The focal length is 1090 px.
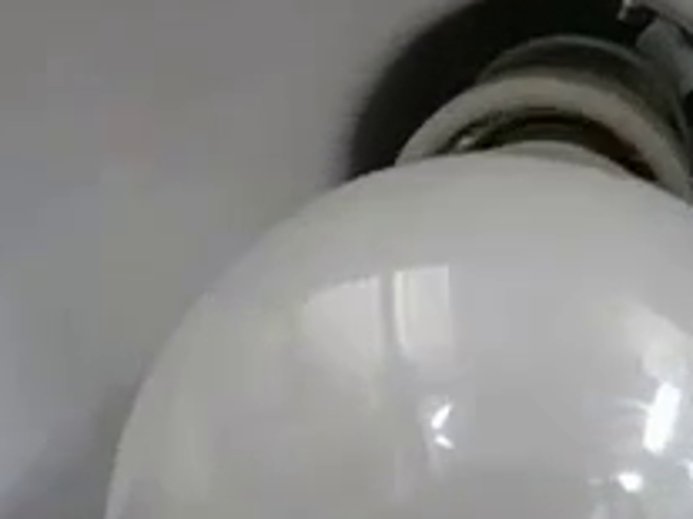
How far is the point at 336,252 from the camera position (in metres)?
0.075

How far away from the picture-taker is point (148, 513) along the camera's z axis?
0.237ft

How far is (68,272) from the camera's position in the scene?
14.3cm

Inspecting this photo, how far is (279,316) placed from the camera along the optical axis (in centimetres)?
7.3

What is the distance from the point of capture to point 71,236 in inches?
5.61

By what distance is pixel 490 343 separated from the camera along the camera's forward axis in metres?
0.068

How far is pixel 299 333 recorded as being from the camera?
0.072 m

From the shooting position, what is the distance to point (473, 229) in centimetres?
7.3

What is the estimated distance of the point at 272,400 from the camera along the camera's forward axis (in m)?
0.070
